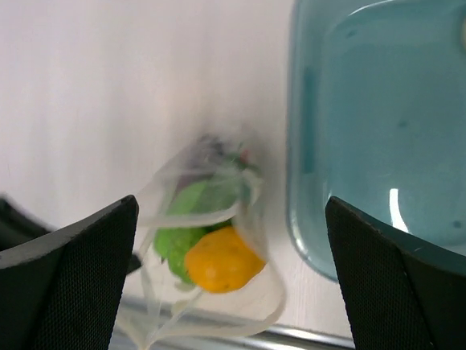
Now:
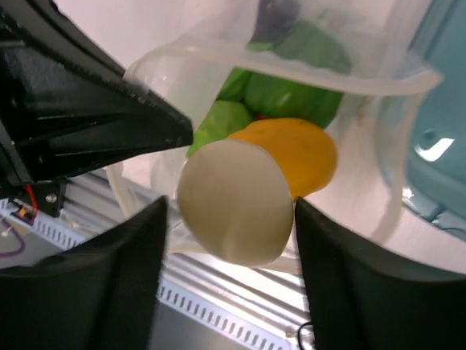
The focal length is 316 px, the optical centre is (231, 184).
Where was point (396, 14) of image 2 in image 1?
[286, 140]
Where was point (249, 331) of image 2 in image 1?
out of view
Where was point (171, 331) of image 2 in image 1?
out of view
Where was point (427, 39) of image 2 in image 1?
[295, 163]
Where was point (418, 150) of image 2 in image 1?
hidden
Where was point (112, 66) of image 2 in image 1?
moved
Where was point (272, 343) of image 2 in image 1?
out of view
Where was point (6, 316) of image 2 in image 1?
on the gripper
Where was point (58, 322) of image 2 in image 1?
on the gripper
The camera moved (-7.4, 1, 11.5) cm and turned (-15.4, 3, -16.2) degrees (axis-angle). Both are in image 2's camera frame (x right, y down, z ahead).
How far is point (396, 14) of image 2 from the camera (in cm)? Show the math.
In image 1: (286, 140)
Lens distortion: small
Without the rotation = (286, 140) rotated by (15.4, -3, 16.2) degrees = (296, 66)
Disparity in x = 296 - 396 = -100 px
Pixels from centre = 296 - 231 = 65 px
Depth = (focal length × move right - pixels from centre × move ahead) / disparity = (316 × (-7.4) - 65 × 11.5) / (-100) = (-2338.4 - 747.5) / (-100) = -3085.9 / (-100) = 30.9 cm
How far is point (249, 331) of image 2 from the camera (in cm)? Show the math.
In image 1: out of view, so can't triangulate
Depth by eye ≈ 41.9 cm
